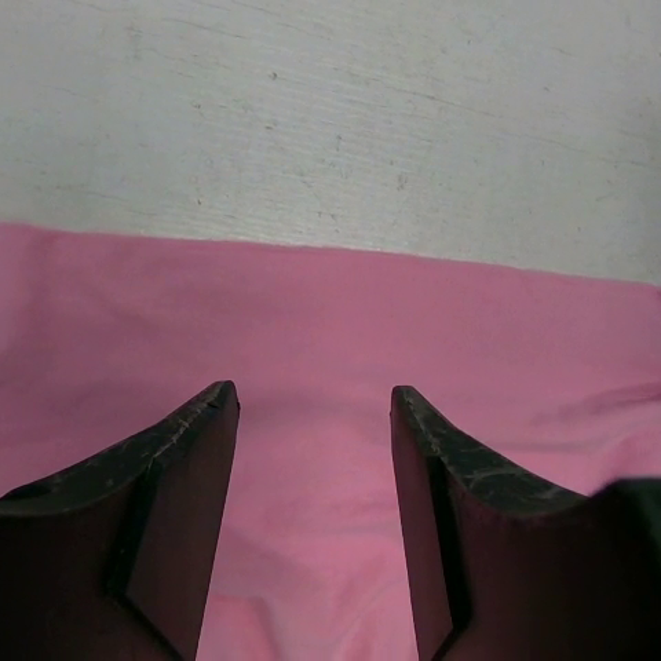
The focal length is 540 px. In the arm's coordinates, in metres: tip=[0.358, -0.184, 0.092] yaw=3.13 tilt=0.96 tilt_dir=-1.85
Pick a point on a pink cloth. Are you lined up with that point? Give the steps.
Pink cloth: pixel (48, 343)
Going straight down, the gripper lands at: (255, 380)
Offset right in the picture ≈ -0.077 m
Offset up in the picture ≈ 0.016 m
Picture right, in the arm's axes = (cos(yaw), sin(yaw)) = (cos(3.13), sin(3.13)) = (-1.000, 0.012)
Picture up, in the arm's axes = (-sin(yaw), cos(yaw)) = (-0.012, -1.000)
Move = offset right × picture right + offset up × picture up = -0.077 × (-1.000, 0.012) + 0.016 × (-0.012, -1.000) = (0.077, -0.017) m
Goal = tip + move = (0.358, -0.184) + (0.077, -0.017) = (0.435, -0.201) m
Length of the move = √(0.077² + (-0.017)²) = 0.079 m
Lined up (within 0.02 m)? 0.079 ≥ 0.02, so no
